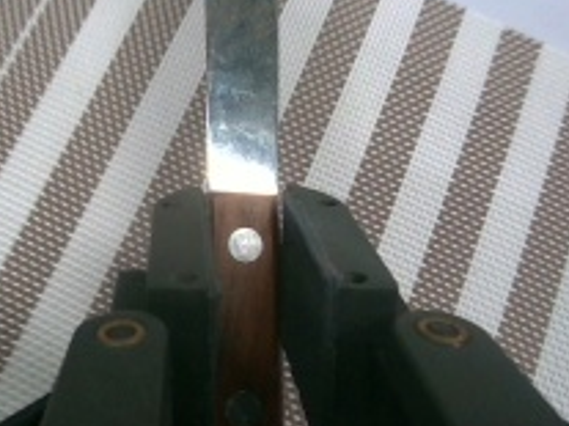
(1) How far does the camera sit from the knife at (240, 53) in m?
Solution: The knife at (240, 53) has a depth from the camera of 0.099 m.
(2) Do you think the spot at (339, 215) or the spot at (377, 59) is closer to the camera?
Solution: Comparing the spot at (339, 215) and the spot at (377, 59), the smaller distance from the camera belongs to the spot at (339, 215).
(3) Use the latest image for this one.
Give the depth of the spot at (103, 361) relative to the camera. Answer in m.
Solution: The estimated depth of the spot at (103, 361) from the camera is 0.063 m.
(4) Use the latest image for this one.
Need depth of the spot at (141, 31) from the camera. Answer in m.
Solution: In camera coordinates, the spot at (141, 31) has a depth of 0.150 m.
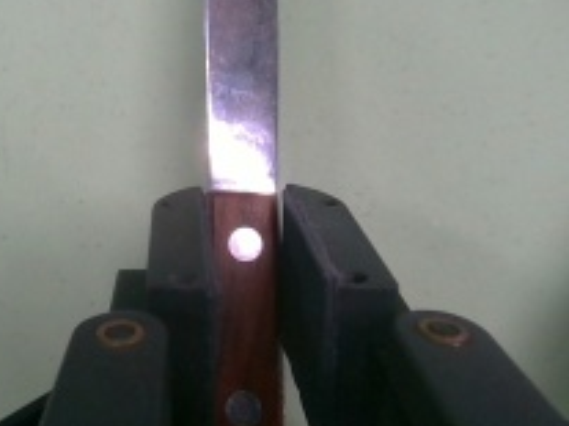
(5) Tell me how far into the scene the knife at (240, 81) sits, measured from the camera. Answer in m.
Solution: Seen from the camera, the knife at (240, 81) lies at a depth of 0.098 m.
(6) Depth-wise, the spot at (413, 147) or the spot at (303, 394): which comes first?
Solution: Of the spot at (413, 147) and the spot at (303, 394), the lower depth value goes to the spot at (303, 394).
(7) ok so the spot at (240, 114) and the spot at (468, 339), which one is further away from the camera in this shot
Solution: Between the spot at (468, 339) and the spot at (240, 114), the one that lies farther from the camera is the spot at (240, 114).
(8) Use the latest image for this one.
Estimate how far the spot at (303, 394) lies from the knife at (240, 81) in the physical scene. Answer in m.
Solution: From the knife at (240, 81) to the spot at (303, 394) it is 0.050 m.
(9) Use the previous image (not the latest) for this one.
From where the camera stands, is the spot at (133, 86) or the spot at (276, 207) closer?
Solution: Looking at the spot at (133, 86) and the spot at (276, 207), the camera sits closer to the spot at (276, 207).
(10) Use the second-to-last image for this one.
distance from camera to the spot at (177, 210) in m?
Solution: The image puts the spot at (177, 210) at a depth of 0.092 m.
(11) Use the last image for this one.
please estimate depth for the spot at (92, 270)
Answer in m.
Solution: The spot at (92, 270) appears at a camera distance of 0.129 m.
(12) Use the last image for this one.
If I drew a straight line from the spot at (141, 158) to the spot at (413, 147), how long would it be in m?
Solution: A string stretched from the spot at (141, 158) to the spot at (413, 147) would measure 0.062 m.
